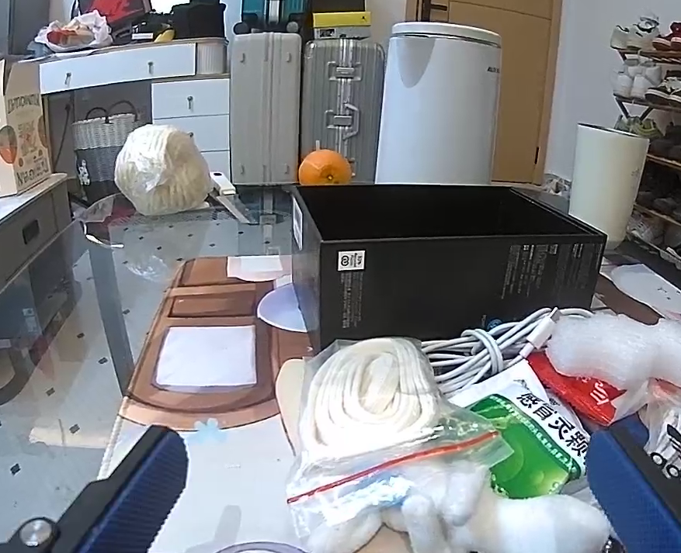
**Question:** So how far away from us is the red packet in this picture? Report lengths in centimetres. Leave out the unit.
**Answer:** 20.2

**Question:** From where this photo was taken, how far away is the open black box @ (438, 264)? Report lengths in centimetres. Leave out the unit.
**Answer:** 23.7

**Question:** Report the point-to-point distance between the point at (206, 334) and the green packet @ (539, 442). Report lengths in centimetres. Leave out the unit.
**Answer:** 20.2

